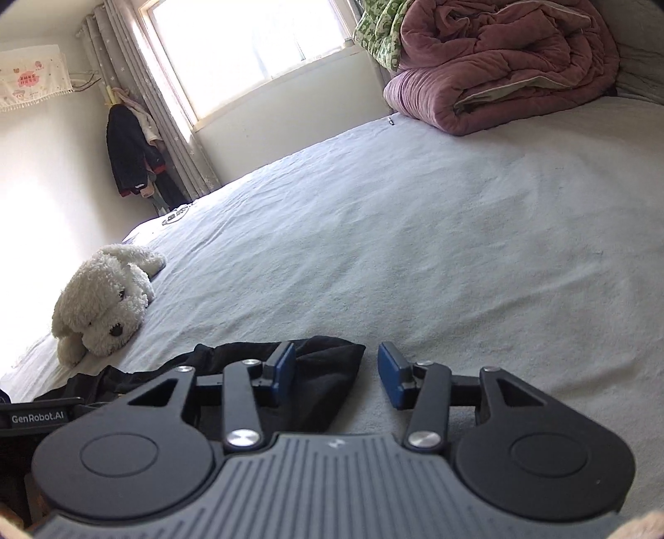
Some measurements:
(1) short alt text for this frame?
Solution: Gripper over a bed in a bedroom
(2) farther from camera: the white plush dog at (102, 303) than point (166, 41)? Return JSON.
Solution: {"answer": false}
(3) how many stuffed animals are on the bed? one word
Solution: One
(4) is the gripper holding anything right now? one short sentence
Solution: No, its jaws are open with nothing gripped between them.
(5) From this vantage point, how far off is point (143, 106), in centimeters? Return JSON.
Solution: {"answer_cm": 179.4}
(6) From the camera's point of view, is point (355, 252) or point (337, 153) farther away? Return JSON.
Solution: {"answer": "point (337, 153)"}
